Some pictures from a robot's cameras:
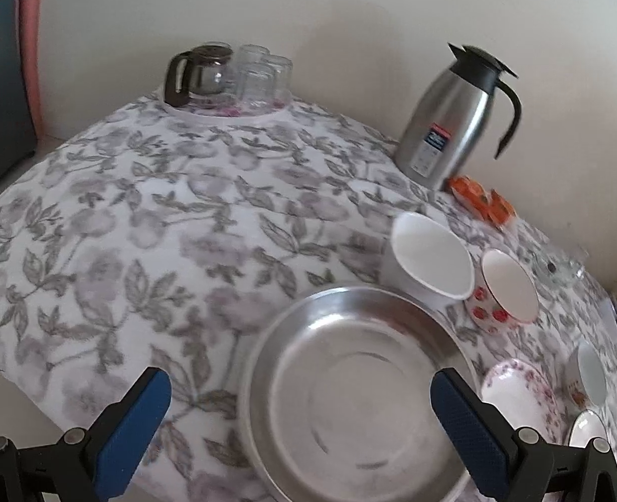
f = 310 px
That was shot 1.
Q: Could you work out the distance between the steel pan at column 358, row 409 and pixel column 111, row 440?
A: Around 23.6 centimeters.
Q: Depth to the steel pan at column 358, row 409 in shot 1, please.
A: Around 25.0 centimeters.
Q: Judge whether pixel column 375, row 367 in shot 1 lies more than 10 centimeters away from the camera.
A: Yes.
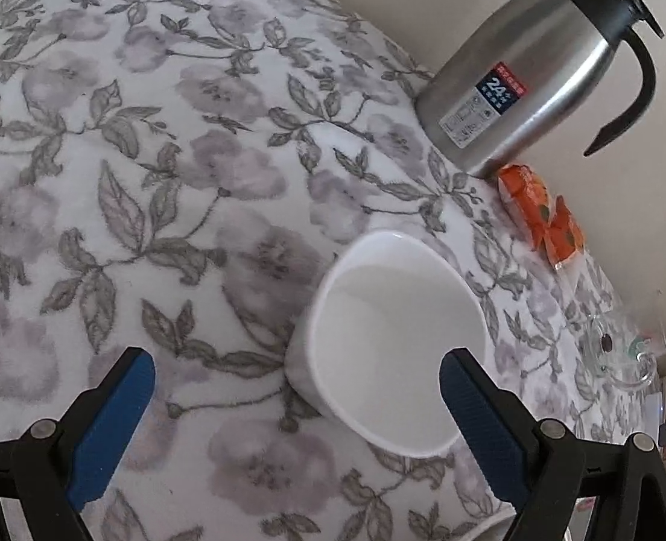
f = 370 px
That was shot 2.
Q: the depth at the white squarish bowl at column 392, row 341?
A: Around 24.5 centimeters.
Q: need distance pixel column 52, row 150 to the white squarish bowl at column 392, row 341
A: Around 25.9 centimeters.
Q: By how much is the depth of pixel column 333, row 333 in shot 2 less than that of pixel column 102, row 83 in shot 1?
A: 49.4 centimeters.
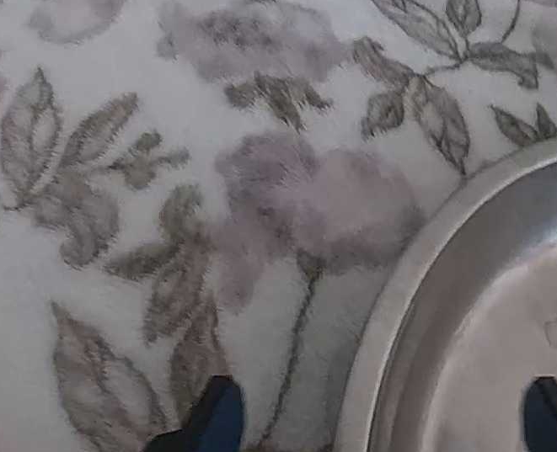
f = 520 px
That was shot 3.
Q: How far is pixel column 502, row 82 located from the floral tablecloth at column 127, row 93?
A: Around 15.3 centimeters.
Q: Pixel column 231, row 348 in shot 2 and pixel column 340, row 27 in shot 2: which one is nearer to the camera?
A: Pixel column 231, row 348 in shot 2.
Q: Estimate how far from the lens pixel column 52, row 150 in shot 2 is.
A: Around 17.6 centimeters.
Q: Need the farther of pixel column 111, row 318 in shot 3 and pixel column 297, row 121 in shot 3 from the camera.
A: Pixel column 297, row 121 in shot 3.
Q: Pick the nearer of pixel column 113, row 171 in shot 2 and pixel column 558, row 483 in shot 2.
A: Pixel column 558, row 483 in shot 2.
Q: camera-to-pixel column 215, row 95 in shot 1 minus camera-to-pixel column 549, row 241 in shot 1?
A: Around -8.9 centimeters.
